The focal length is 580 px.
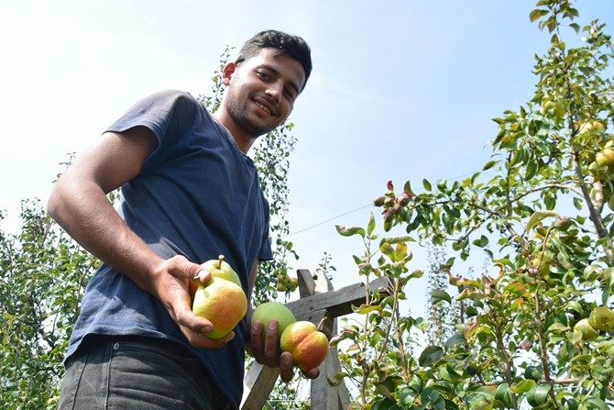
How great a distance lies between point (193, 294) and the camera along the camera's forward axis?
122 centimetres

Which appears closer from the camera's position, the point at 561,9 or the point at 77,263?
the point at 561,9

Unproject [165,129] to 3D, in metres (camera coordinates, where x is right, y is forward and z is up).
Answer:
(-0.34, 1.39, 0.18)

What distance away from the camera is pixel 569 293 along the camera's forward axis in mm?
1850

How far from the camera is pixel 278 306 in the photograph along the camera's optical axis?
5.42ft

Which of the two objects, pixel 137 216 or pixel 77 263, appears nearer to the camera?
pixel 137 216

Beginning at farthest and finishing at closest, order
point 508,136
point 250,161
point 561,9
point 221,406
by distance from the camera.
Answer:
1. point 561,9
2. point 508,136
3. point 250,161
4. point 221,406

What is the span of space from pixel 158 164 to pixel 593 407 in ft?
3.96

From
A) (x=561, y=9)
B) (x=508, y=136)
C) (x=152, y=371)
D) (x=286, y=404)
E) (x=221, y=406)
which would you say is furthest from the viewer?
(x=286, y=404)

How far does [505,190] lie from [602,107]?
844 mm

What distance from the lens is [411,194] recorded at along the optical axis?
2.23 meters

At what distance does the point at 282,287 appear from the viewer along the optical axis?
4.08 m

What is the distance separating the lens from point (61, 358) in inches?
159

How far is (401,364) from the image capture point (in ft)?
5.28

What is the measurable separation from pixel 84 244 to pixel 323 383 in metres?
1.41

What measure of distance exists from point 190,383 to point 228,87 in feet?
3.43

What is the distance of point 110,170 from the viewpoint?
4.27 feet

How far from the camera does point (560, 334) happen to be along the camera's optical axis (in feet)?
5.50

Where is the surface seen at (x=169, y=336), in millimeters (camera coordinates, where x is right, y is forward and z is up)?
(-288, 1228, -276)

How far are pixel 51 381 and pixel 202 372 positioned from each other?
429cm

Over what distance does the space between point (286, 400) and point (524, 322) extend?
2.36m

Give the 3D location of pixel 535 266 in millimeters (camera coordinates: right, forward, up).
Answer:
(638, 1611, -171)

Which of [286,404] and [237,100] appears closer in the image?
[237,100]
